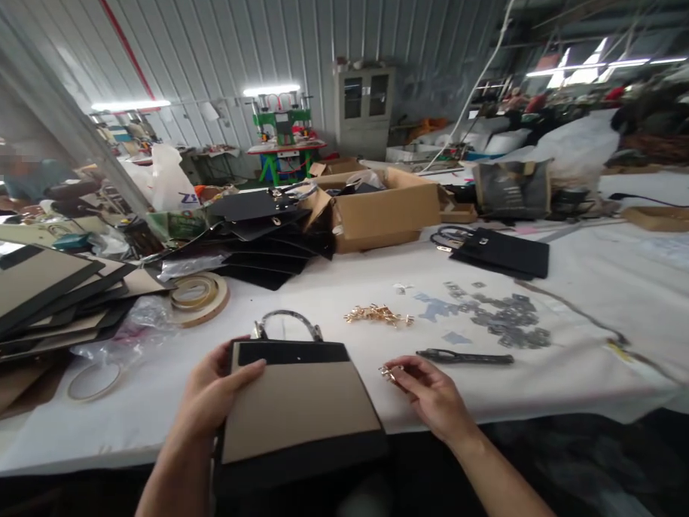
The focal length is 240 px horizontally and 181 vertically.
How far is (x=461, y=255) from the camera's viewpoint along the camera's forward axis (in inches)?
30.35

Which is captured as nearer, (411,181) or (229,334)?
(229,334)

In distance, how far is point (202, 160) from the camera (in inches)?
161.72

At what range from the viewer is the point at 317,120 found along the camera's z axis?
4.007m

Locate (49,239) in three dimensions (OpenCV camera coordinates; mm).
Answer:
(-1223, -109, 802)

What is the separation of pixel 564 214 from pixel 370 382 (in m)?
1.127

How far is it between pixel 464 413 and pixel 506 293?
16.17 inches

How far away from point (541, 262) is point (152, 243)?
125.9 cm

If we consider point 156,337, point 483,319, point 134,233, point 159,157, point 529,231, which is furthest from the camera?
point 529,231

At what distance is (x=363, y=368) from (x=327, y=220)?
21.21 inches

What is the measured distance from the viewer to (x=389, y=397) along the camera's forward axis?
0.393m

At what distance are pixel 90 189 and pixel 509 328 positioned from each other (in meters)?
1.504

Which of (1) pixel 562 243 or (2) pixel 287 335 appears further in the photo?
(1) pixel 562 243

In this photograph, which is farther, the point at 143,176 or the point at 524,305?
the point at 143,176

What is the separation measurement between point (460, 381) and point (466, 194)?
1035 millimetres

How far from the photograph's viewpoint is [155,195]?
0.767m

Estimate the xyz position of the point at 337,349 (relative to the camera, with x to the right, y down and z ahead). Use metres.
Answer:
(-0.016, 0.225, 0.437)

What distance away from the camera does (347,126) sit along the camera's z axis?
13.234 feet

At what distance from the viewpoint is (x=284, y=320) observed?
533 millimetres

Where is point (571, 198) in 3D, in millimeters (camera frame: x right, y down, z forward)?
(809, -287, 1013)

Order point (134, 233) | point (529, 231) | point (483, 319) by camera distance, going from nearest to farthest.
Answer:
1. point (483, 319)
2. point (134, 233)
3. point (529, 231)

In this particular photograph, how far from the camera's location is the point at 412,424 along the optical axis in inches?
14.47

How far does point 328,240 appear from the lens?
0.796 m
